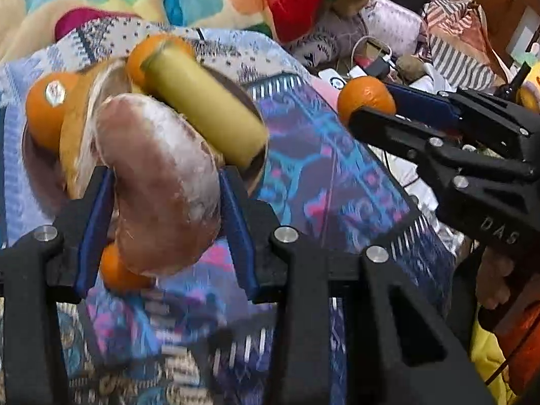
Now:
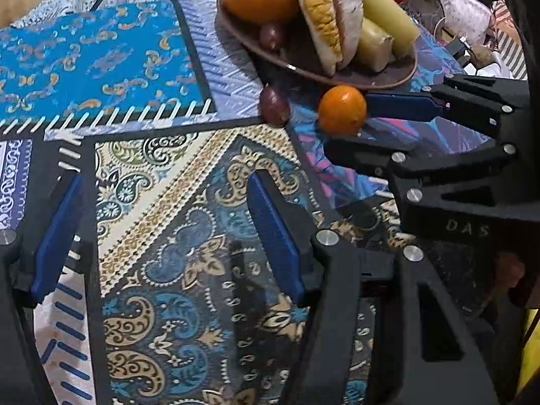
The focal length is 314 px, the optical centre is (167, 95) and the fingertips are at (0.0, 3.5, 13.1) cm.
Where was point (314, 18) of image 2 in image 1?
[64, 169]
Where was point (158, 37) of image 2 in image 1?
out of view
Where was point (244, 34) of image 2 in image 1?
[43, 164]
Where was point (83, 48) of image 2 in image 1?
out of view
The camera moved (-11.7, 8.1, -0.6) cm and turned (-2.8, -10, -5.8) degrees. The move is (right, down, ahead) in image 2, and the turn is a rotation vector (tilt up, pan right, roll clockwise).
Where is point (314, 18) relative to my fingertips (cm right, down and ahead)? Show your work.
Same point in image 1: (64, 169)
Lens distortion: too large to triangulate
Depth ≈ 18.4 cm
Right of the camera ≈ 9.6 cm
Down from the camera ≈ -5.0 cm
Offset = (right, down, depth) − fingertips = (9.6, -5.0, 18.4) − (0.0, 3.5, 13.1) = (9.6, -8.5, 5.3) cm
Between the fingers? no
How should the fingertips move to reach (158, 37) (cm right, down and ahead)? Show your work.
Same point in image 1: out of view, so can't triangulate
Depth ≈ 25.4 cm
Right of the camera = (x − centre x) × depth ÷ focal length = (158 − 167) × 25.4 ÷ 314 = -0.7 cm
Down from the camera = (y − centre y) × depth ÷ focal length = (37 − 95) × 25.4 ÷ 314 = -4.7 cm
Offset = (right, down, depth) − fingertips = (-0.7, -4.7, 25.4) − (0.0, 3.5, 13.1) = (-0.7, -8.2, 12.3) cm
Between the fingers? no
